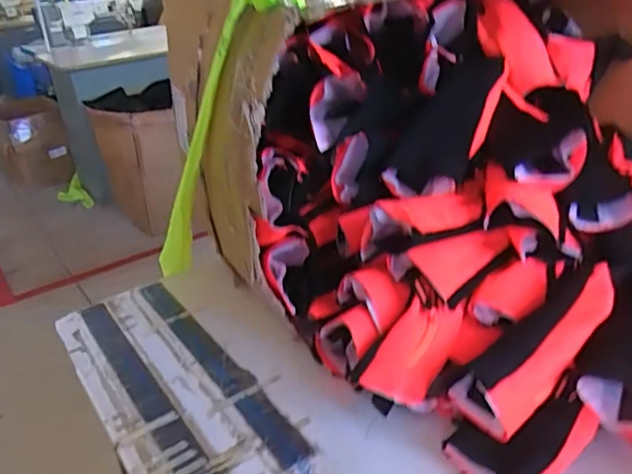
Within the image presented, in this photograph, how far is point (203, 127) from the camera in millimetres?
716

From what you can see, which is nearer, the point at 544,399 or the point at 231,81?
the point at 544,399

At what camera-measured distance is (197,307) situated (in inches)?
33.95

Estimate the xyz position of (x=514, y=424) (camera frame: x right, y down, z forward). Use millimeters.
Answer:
(190, 179, 545)

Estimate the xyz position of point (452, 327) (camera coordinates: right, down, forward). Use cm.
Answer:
(14.9, 9.9, 61.9)

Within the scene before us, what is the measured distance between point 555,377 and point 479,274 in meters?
0.148

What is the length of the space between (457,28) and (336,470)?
2.073 ft

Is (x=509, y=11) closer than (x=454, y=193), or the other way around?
(x=454, y=193)

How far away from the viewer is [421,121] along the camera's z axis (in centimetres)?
68.1

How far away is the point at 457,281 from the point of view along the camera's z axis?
639 millimetres

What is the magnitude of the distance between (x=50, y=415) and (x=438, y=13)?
67.14 inches

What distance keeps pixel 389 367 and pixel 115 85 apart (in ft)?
8.059

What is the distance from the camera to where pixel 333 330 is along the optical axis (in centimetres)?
65.7

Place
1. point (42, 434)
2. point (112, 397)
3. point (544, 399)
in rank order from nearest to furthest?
point (544, 399) → point (112, 397) → point (42, 434)

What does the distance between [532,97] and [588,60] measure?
0.105m

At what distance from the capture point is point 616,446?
55.0 cm

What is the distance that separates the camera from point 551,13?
88.8 cm

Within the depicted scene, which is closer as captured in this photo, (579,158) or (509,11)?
(579,158)

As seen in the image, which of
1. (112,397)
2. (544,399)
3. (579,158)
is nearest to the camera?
(544,399)

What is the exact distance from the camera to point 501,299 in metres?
0.659

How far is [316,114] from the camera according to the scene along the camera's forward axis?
2.128ft

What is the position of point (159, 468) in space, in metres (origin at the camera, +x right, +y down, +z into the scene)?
(-0.165, 0.245, 0.602)

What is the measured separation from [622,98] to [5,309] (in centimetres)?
215.2
